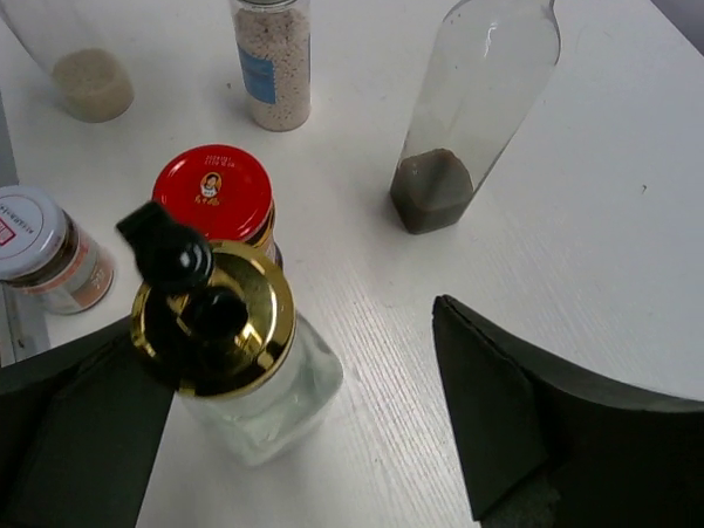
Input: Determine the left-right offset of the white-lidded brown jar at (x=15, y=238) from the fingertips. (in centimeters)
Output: 18.8 to the left
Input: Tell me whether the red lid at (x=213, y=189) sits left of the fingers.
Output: Yes
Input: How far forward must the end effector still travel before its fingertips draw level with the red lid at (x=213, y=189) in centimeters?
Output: 10.5
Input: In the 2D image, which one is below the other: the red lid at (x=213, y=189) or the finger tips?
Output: The finger tips
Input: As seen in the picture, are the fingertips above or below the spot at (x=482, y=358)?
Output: Above
